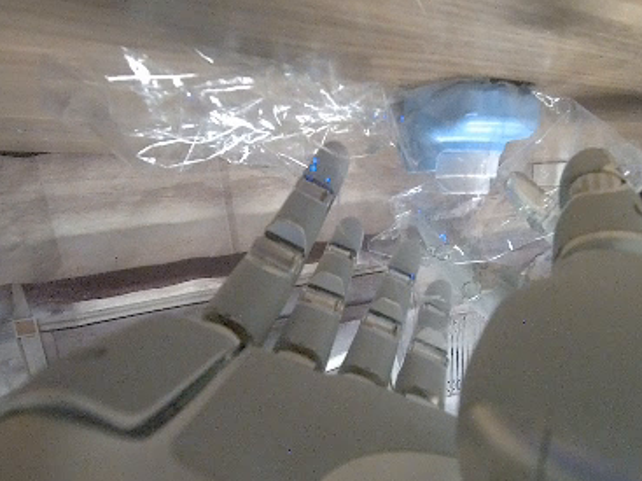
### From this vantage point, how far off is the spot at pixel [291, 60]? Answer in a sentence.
That's 161 mm.

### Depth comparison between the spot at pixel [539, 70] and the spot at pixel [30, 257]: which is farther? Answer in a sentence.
The spot at pixel [30, 257] is the more distant one.

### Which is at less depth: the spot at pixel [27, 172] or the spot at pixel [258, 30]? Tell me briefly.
the spot at pixel [258, 30]

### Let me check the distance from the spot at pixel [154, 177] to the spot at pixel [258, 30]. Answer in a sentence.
The distance is about 572 mm.

